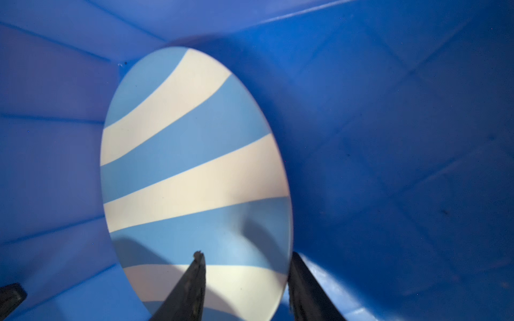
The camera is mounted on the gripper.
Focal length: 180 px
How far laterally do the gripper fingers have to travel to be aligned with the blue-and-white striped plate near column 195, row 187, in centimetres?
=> Laterally, the blue-and-white striped plate near column 195, row 187 lies away from the gripper tips by 3.5 cm left.
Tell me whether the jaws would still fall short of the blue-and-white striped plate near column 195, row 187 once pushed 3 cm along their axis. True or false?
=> True
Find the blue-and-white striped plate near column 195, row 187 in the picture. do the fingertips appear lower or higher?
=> In the picture, the fingertips appear lower than the blue-and-white striped plate near column 195, row 187.
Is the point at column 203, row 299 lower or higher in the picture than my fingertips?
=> The point at column 203, row 299 is lower in the picture.
